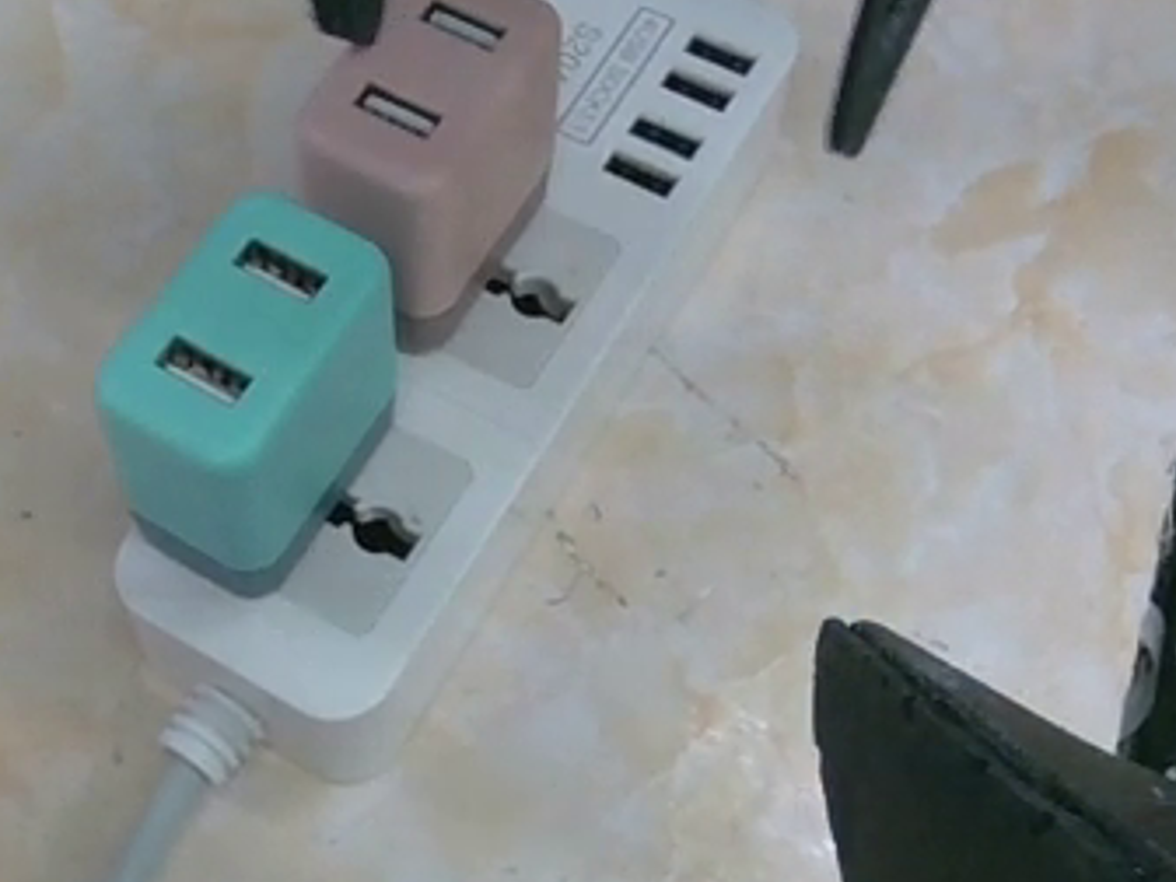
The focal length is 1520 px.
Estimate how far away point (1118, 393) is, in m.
0.275
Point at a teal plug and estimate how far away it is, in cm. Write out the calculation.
Position in the image: (250, 379)
Edge pixels: (152, 534), (352, 234)
Size in the image = √((352 − 152)² + (534 − 234)²) = 361 px
Physical size ≈ 5.0 cm
Distance = focal length × physical size / size in the image = 1520 × 5.0 / 361 = 21.1 cm
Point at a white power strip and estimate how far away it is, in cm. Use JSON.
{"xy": [330, 656], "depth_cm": 22.5}
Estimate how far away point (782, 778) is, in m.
0.245
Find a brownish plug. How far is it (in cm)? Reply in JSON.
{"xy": [425, 134], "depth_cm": 21.1}
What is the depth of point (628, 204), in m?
0.260
